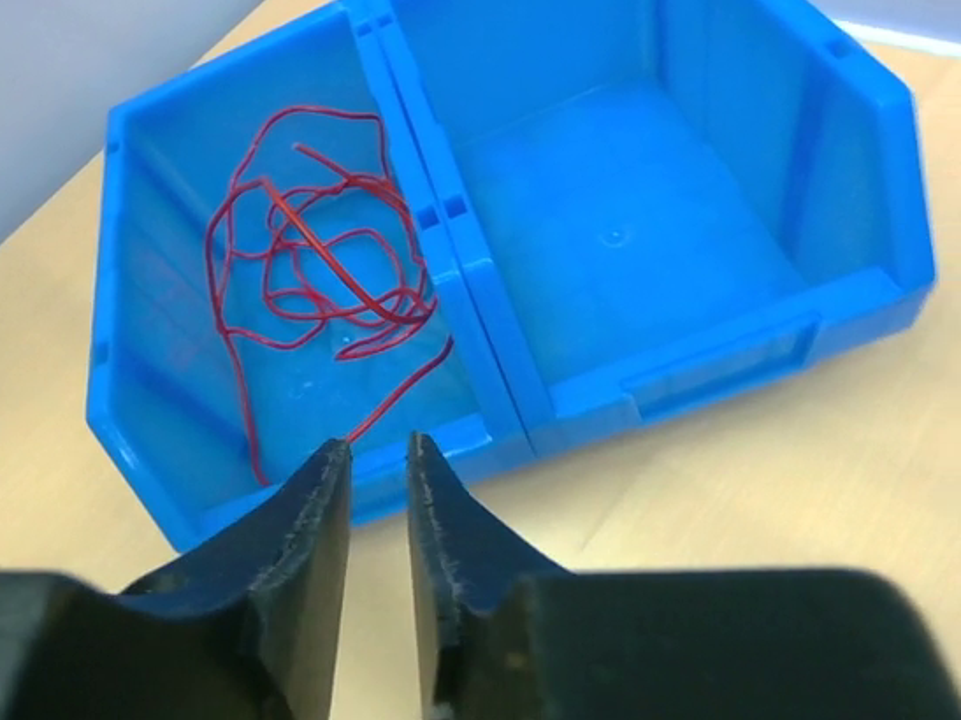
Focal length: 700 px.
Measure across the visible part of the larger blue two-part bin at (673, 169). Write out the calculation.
Real span ≈ 14.8 cm
Opposite edges: (447, 222), (881, 65)
Span in pixels = sqrt((881 - 447)^2 + (222 - 65)^2) = 462 px
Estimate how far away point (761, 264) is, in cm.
31.6
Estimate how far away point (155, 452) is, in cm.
27.6
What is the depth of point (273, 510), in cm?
10.2
